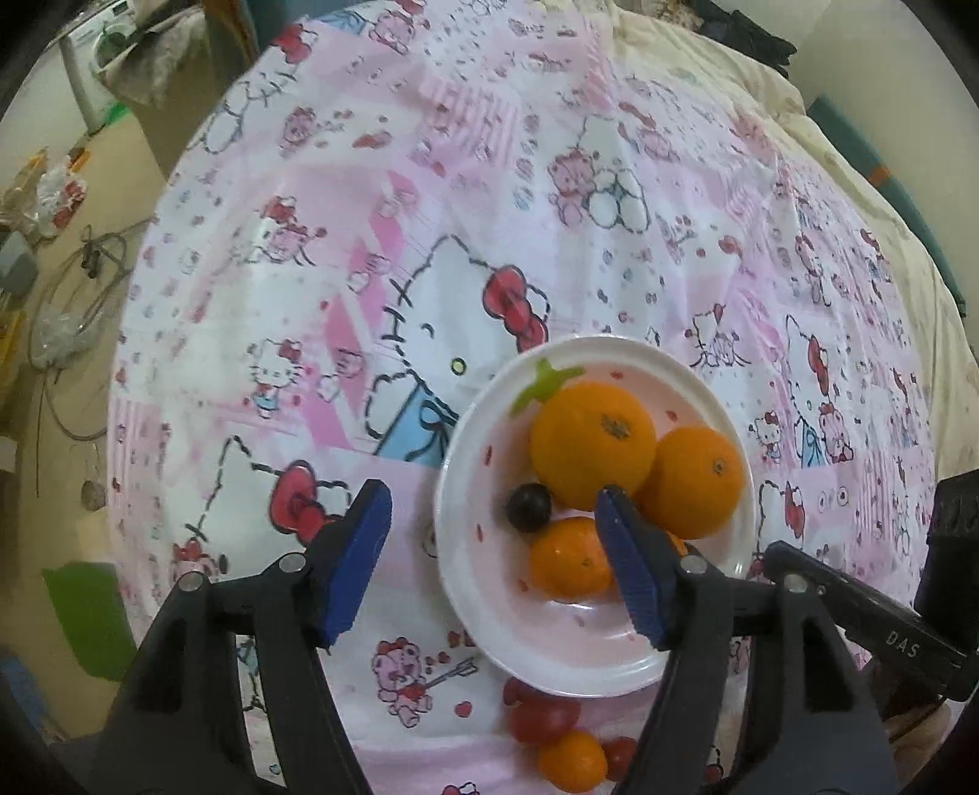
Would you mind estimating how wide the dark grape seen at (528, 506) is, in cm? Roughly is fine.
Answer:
Approximately 2 cm.
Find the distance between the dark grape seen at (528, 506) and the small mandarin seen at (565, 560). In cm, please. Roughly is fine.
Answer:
Approximately 3 cm.
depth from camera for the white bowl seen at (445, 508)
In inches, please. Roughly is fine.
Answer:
Approximately 6 in.
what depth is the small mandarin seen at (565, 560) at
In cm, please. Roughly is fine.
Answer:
Approximately 15 cm.
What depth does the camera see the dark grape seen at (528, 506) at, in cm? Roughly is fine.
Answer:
Approximately 17 cm.
